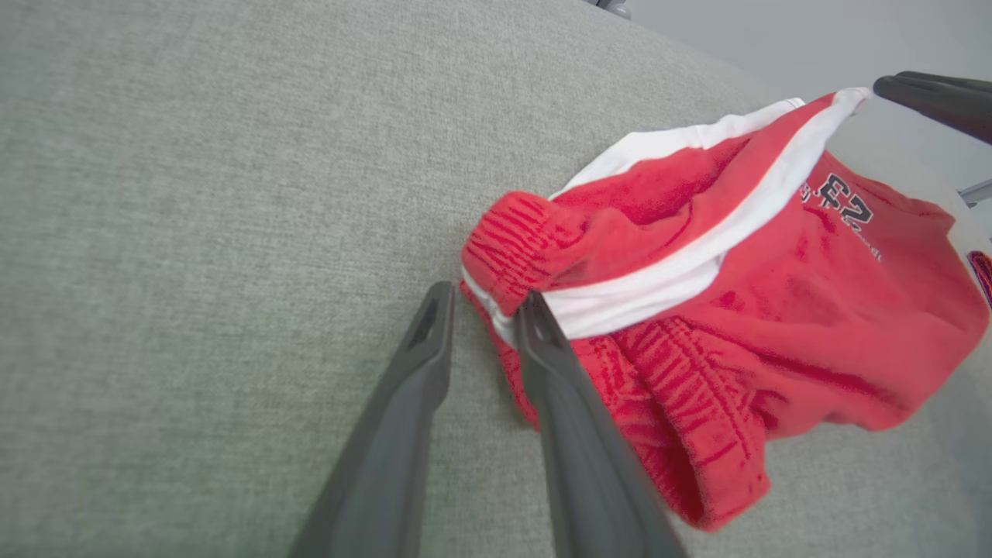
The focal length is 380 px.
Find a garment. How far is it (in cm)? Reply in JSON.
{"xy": [762, 297], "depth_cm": 13.7}
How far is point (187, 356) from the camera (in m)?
0.095
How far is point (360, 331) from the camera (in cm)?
11.0
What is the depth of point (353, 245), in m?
0.119
